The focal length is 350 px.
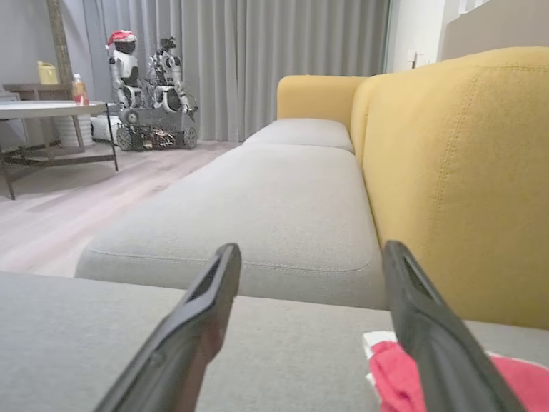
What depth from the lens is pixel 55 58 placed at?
130.22 inches

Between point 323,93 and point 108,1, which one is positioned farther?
point 108,1

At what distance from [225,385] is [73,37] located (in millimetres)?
4056

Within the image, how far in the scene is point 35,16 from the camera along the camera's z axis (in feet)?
10.123

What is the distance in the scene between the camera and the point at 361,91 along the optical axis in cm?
186.6

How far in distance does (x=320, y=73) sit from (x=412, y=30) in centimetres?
143.5

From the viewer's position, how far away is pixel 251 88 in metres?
3.716

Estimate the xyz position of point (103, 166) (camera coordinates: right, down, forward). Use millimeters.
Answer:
(-1235, -281, 2684)

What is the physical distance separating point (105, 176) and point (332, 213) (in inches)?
82.86

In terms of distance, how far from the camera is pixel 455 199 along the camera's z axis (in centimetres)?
44.7

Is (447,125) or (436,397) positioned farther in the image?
(447,125)

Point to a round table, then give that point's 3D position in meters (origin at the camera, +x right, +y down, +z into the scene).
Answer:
(28, 110), at (-1.255, -0.487, 1.916)

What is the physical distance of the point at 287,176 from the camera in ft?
3.187

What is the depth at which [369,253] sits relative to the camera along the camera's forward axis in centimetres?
62.7

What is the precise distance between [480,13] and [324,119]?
1.524 m

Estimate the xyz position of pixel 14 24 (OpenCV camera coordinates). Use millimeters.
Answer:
(-2007, -1403, 2906)

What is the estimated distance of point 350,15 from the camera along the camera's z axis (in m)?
3.360

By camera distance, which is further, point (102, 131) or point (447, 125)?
point (102, 131)
